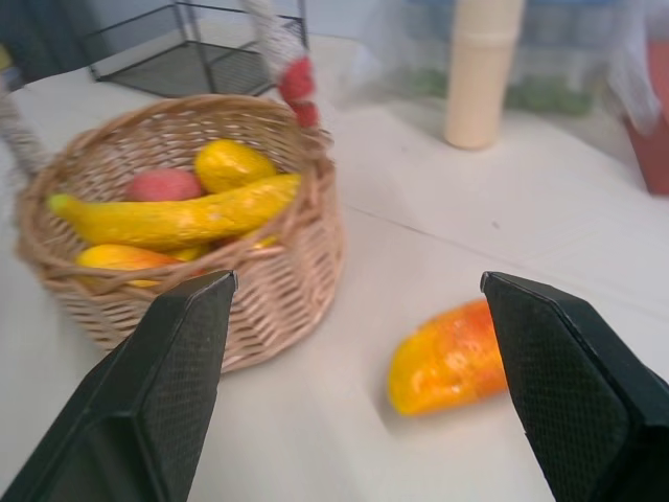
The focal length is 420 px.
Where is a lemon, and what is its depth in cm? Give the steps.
Pixel: (228, 164)
Edges: (197, 174), (259, 153)
Apparent size = sqrt((259 - 197)^2 + (174 - 153)^2) = 65 px
Physical size: about 5.2 cm
Distance = focal length * physical size / apparent size = 420 * 5.2 / 65 = 33.6 cm
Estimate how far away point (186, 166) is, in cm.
35.3
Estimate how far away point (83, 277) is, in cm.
20.3
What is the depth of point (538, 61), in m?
0.436
